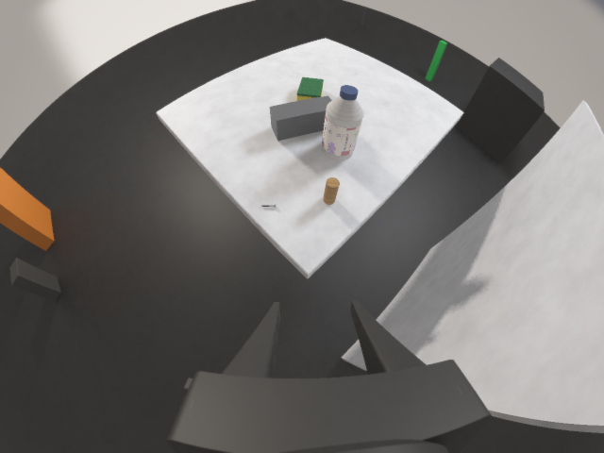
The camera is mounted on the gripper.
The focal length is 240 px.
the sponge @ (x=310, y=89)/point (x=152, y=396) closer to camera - The sponge @ (x=310, y=89)
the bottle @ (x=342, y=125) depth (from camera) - 38.4 centimetres
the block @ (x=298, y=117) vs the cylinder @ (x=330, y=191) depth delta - 6.4 centimetres
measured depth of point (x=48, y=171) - 139.0 centimetres
